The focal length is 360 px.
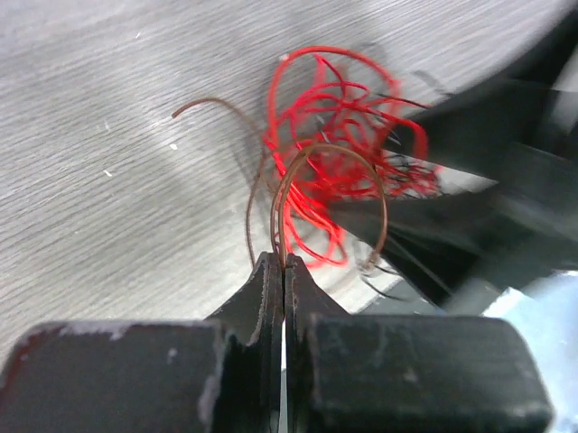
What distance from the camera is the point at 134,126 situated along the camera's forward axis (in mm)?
173

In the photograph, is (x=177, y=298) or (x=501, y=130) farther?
(x=177, y=298)

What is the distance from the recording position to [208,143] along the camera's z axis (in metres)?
0.192

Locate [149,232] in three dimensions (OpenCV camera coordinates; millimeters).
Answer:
(-75, 7, 188)

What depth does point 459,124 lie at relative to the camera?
0.178 m

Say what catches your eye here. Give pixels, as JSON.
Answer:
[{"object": "brown wire", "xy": [283, 200]}]

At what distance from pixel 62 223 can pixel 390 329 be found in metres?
0.179

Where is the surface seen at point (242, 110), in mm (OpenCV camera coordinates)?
(-26, -60, 197)

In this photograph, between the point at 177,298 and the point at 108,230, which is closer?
the point at 108,230

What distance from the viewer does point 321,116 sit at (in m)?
0.220

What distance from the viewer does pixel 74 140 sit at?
0.534 feet

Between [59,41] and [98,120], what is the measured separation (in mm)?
35

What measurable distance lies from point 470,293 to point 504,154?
0.263ft

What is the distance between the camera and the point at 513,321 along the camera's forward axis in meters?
0.397

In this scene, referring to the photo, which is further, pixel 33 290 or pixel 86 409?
pixel 33 290

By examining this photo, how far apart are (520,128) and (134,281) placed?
20.8 centimetres

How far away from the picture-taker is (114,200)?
0.177m

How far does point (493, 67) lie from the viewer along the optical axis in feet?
0.943
